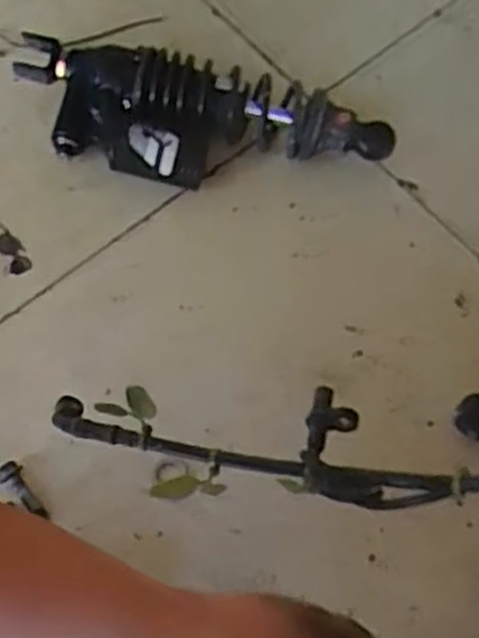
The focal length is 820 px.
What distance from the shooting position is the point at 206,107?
2.214 ft

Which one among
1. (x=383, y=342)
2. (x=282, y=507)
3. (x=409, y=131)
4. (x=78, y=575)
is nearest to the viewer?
(x=78, y=575)

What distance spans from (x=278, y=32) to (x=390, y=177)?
0.215 meters

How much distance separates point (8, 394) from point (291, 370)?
21.3cm

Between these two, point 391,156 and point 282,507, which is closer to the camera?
point 282,507

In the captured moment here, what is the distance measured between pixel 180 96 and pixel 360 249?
0.620 ft

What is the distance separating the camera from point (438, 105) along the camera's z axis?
29.90 inches

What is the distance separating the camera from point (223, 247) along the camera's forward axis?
0.665 m

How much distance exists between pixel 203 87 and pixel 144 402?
34.8 centimetres

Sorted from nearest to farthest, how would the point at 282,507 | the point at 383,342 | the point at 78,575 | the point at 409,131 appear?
the point at 78,575, the point at 282,507, the point at 383,342, the point at 409,131

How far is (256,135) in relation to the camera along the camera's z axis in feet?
2.298

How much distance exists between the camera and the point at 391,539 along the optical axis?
1.919ft

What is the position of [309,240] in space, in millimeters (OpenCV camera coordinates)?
(56, -63, 681)

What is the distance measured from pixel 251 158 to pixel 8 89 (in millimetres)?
209

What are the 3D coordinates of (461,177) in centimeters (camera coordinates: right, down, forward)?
(18.6, -11.9, 72.0)

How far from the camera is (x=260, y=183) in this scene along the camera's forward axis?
68.9 centimetres

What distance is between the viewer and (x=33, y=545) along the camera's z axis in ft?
1.025

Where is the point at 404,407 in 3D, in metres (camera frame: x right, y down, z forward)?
(0.124, 0.067, 0.630)

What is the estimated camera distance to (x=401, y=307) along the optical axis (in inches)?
26.05

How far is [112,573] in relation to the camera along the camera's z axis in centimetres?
31.6

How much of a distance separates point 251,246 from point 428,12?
0.297 metres

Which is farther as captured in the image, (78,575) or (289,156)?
(289,156)

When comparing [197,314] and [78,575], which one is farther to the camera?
[197,314]
